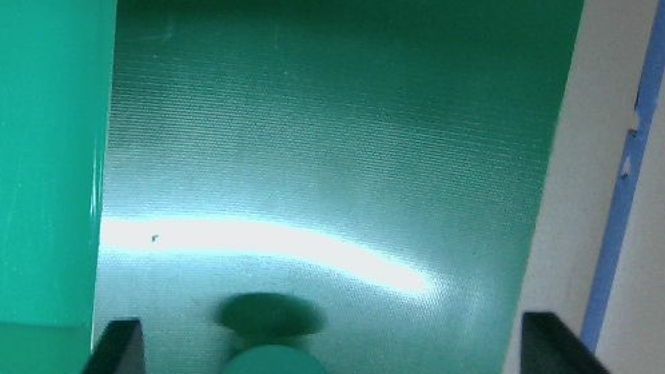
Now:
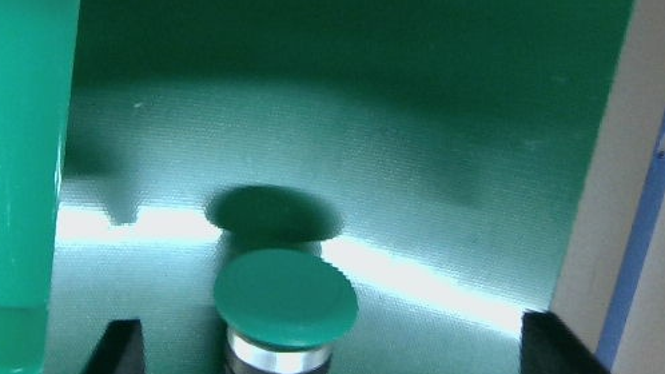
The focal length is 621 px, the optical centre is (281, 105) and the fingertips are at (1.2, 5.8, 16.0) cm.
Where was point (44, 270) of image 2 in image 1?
[84, 293]
